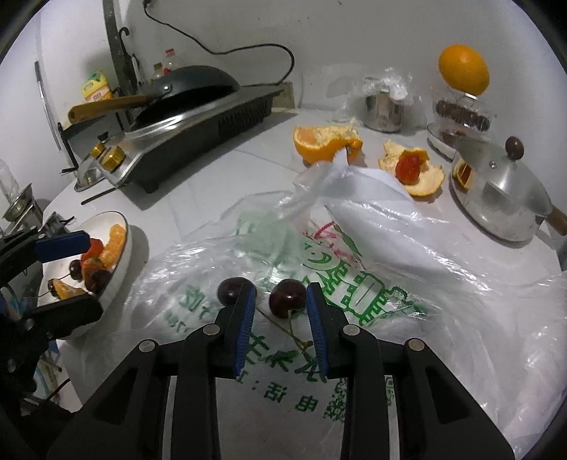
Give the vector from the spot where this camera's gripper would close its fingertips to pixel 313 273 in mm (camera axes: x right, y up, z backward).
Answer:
(24, 3, -38)

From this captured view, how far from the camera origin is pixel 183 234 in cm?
22.8

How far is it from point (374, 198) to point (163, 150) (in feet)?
0.96

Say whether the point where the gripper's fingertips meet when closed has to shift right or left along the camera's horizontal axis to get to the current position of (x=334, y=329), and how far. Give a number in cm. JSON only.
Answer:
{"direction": "right", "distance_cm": 2.1}

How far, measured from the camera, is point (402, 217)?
102 mm

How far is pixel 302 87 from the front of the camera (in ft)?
1.59

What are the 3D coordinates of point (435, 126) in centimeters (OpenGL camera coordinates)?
(28.7, 19.5, -29.3)

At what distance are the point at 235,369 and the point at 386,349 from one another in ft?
0.19

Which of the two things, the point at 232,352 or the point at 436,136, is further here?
the point at 436,136

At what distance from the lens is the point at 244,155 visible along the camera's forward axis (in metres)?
0.34

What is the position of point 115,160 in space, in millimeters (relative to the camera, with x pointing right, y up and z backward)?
(-236, 101, -233)

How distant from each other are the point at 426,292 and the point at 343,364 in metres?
0.09

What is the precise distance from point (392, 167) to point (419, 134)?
0.24m

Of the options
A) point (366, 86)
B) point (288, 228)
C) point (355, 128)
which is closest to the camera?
point (288, 228)

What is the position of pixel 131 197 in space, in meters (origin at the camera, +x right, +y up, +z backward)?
(-0.257, 0.058, -0.310)

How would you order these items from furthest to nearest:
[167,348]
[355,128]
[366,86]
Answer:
[355,128] → [366,86] → [167,348]

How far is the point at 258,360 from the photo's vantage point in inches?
5.15

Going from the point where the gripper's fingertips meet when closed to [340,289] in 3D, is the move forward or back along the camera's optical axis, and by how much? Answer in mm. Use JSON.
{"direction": "forward", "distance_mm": 30}

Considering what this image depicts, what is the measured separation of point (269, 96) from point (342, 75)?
7.66 inches

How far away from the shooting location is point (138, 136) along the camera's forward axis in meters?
0.30

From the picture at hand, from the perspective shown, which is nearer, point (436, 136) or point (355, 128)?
point (436, 136)

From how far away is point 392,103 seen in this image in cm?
30.5

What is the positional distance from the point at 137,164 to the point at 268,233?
0.718 feet

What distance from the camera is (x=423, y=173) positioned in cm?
22.4

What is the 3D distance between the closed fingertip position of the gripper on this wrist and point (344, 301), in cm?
5.5

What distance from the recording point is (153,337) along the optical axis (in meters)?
0.14

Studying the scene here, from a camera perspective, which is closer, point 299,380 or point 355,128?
point 299,380
